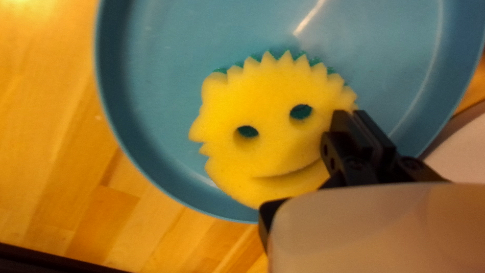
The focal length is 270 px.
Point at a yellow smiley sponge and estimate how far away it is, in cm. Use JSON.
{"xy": [271, 100], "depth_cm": 15.0}
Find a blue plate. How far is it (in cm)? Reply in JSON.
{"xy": [399, 45], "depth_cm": 19.3}
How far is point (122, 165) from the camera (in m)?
0.211
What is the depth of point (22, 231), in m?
0.227
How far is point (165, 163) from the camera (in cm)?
20.6
